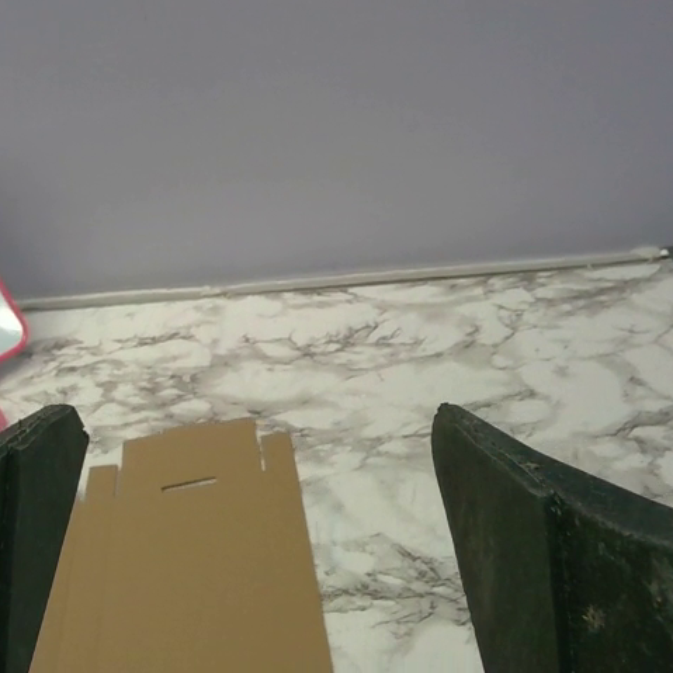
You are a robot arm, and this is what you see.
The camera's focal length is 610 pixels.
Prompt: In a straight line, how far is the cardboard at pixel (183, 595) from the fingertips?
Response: 35.4 centimeters

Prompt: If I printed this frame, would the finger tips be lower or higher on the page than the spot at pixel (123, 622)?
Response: higher

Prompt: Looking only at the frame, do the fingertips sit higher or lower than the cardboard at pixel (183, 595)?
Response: higher

